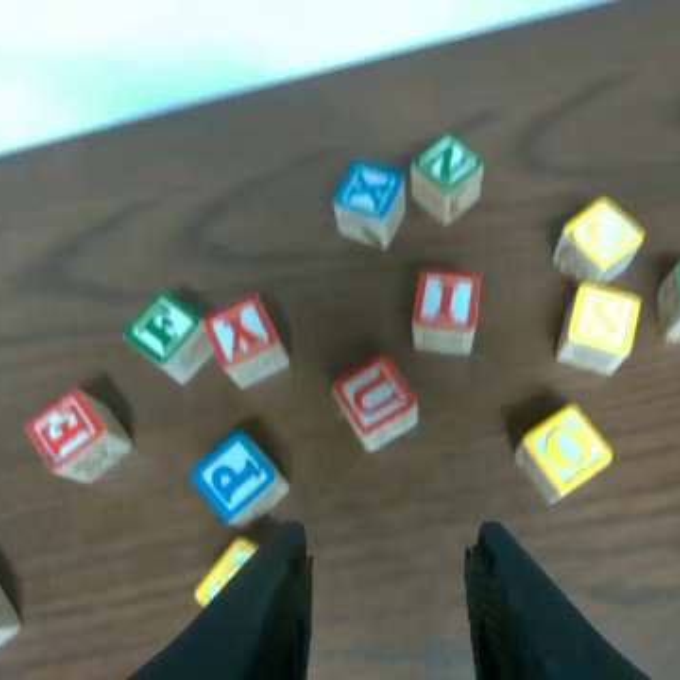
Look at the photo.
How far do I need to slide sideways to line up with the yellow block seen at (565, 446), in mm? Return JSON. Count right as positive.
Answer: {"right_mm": 81}
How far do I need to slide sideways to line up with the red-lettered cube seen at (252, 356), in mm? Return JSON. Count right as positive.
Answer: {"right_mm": -63}
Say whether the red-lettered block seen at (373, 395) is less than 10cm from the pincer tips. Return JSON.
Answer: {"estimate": false}
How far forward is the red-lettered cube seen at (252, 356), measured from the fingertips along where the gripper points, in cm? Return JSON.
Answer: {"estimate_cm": 19.3}
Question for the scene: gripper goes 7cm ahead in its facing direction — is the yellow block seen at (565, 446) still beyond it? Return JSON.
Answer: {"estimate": true}
